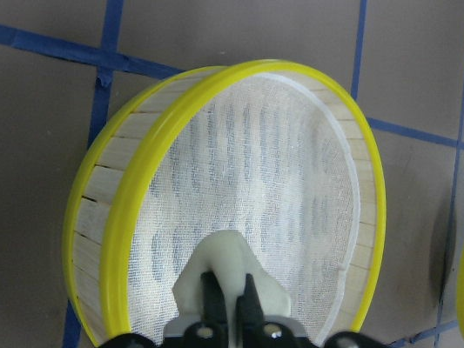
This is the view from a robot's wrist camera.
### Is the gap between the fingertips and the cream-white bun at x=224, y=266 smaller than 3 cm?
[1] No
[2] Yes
[2] Yes

